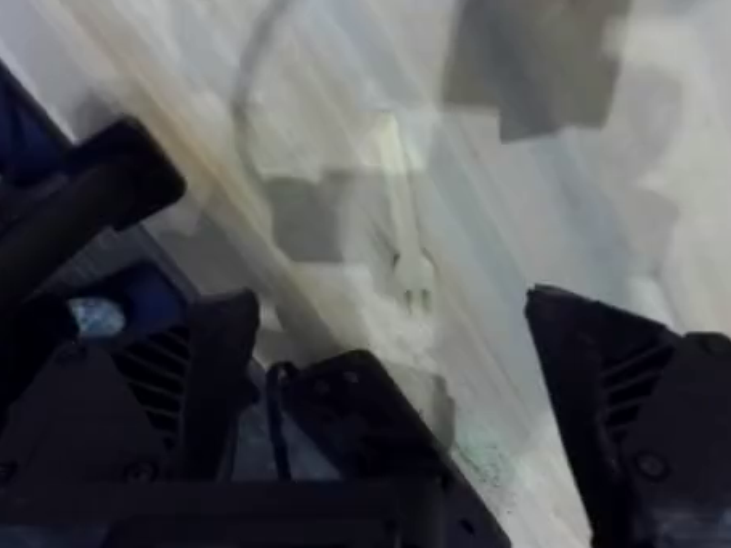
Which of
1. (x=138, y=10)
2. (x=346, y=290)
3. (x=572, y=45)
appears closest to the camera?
(x=572, y=45)

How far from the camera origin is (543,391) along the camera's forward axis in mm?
328

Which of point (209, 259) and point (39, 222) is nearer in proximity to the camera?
point (39, 222)

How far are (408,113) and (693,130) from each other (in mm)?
120

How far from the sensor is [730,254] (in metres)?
0.27

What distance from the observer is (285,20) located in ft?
0.81

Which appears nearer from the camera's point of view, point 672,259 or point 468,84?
point 468,84

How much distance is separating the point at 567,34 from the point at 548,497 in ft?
0.93

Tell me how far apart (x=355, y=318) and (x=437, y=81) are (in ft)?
0.45

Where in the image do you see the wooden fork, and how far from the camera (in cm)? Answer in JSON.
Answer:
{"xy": [405, 225], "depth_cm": 28.5}

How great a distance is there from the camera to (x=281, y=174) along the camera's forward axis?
0.29 metres

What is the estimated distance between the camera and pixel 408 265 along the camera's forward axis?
29.4 cm

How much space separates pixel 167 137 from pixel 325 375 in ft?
0.50

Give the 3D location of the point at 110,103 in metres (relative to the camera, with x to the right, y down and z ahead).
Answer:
(-0.122, -0.081, 0.283)

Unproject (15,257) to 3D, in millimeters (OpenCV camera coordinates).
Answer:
(-127, -6, 218)

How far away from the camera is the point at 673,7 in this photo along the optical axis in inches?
8.57

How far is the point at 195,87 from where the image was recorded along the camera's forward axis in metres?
0.27

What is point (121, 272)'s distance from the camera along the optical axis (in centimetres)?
33.9
